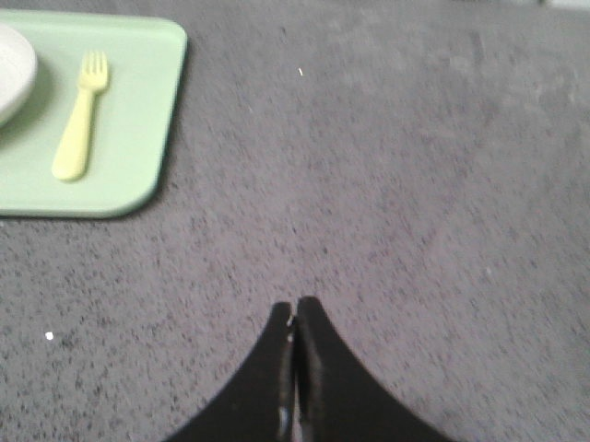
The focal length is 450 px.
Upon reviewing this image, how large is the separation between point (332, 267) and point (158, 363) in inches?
4.88

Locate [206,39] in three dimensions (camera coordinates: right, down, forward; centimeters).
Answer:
(-9.2, -18.6, 49.4)

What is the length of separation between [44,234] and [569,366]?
0.34 m

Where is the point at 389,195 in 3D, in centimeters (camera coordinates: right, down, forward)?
(7.7, -1.2, 35.7)

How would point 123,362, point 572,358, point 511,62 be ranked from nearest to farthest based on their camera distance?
point 123,362
point 572,358
point 511,62

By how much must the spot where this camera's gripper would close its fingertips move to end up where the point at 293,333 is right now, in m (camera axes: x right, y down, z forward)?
(-0.003, -0.006, -0.022)

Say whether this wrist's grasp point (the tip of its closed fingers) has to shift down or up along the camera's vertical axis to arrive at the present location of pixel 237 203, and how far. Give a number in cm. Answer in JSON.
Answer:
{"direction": "up", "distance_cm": 3.7}

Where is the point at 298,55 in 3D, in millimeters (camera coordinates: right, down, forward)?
(6, -165, 487)

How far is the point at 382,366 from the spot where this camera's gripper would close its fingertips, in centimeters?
16.6

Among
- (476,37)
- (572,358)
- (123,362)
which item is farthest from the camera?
(476,37)

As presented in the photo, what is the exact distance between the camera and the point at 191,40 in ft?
1.61

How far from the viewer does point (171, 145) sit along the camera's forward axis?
14.92 inches

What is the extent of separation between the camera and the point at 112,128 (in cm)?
38.4

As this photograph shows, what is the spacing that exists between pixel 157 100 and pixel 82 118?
0.07 m

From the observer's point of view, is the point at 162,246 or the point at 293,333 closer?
the point at 293,333

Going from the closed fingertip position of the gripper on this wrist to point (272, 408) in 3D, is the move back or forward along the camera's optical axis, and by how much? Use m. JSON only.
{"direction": "back", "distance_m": 0.048}

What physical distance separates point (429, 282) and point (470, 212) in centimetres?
8.0

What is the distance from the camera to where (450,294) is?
301mm

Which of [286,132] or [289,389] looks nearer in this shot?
[289,389]

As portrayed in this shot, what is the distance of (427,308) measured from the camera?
293mm

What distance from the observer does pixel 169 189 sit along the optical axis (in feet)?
1.13

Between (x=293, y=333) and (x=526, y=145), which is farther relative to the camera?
(x=526, y=145)

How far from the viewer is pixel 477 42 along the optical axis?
20.96 inches

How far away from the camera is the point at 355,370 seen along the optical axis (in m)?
0.08

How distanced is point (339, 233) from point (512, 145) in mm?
197

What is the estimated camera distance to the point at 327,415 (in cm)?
6.7

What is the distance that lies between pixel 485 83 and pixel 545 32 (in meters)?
0.16
